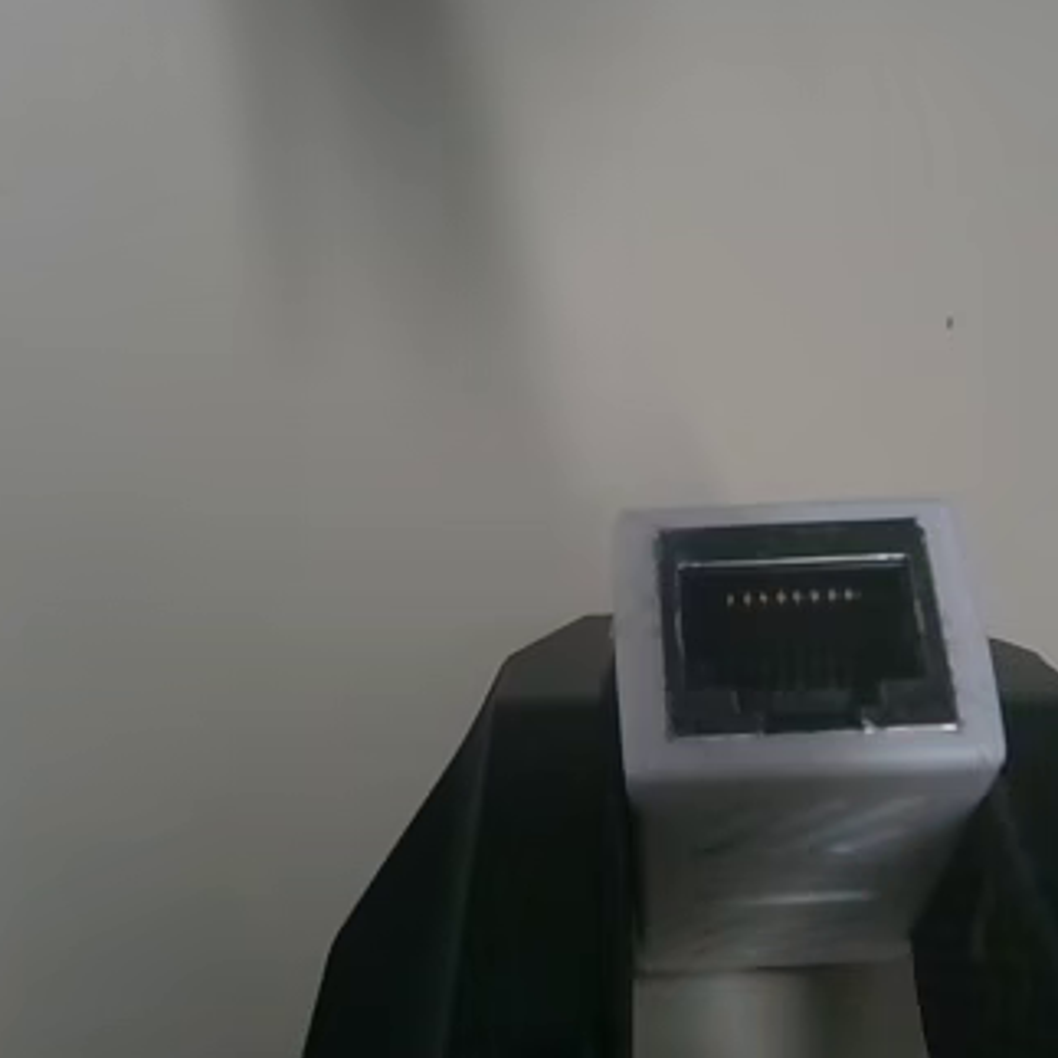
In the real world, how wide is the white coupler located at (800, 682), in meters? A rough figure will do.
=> 0.02 meters.
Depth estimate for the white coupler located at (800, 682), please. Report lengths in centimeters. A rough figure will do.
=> 7 centimeters.
